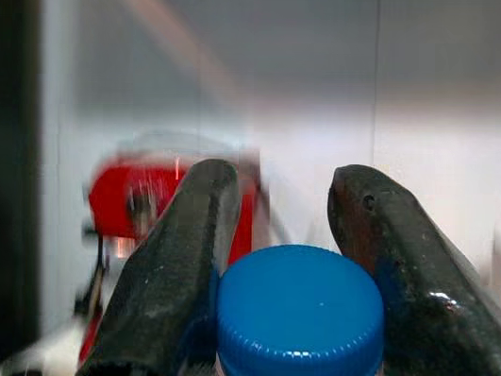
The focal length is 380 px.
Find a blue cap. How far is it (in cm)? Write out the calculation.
Location: (301, 310)
Edge pixels: (218, 310), (382, 310)
Size in pixels = 382 - 218 = 164 px
Actual size ≈ 2.6 cm
Depth = focal length · actual size / size in pixels = 380 · 2.6 / 164 = 6.0 cm
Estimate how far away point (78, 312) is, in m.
0.540
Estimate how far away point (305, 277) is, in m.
0.066
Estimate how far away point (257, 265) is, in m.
0.069
